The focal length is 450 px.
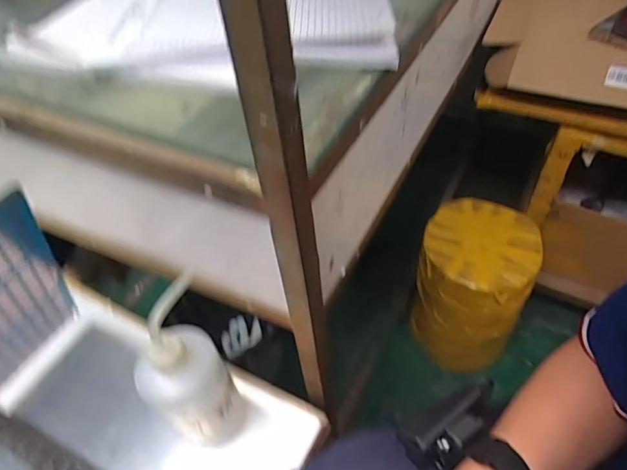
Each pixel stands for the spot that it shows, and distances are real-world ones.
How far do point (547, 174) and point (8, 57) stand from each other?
819 millimetres

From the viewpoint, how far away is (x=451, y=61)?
0.715 metres

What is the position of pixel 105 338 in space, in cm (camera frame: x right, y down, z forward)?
(-26.0, 13.1, 58.3)

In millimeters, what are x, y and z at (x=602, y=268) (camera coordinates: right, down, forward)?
(627, 74, 926)

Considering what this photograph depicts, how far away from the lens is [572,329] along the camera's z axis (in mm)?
1048

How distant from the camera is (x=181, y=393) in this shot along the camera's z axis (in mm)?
408

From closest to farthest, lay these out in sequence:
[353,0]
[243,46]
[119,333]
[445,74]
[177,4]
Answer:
[243,46] → [177,4] → [353,0] → [119,333] → [445,74]

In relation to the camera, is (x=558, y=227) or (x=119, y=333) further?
(x=558, y=227)

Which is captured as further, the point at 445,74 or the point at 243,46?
the point at 445,74

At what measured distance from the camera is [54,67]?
1.458ft

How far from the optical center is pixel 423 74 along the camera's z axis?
2.388 feet

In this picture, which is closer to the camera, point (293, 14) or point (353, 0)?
point (353, 0)

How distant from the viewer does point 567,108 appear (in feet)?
2.283

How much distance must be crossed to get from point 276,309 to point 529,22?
0.756m

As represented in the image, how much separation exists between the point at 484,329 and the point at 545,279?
9.81 inches

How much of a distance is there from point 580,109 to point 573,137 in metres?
0.067

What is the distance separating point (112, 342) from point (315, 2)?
19.54 inches

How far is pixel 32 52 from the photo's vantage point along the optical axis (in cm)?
45.2

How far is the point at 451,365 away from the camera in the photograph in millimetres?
998

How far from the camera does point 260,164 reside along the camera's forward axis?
0.986 feet

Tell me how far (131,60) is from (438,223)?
2.082ft

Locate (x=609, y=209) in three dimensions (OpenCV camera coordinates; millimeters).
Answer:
(709, -61, 1022)

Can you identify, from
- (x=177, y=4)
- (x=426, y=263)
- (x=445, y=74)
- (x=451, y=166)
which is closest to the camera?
(x=177, y=4)
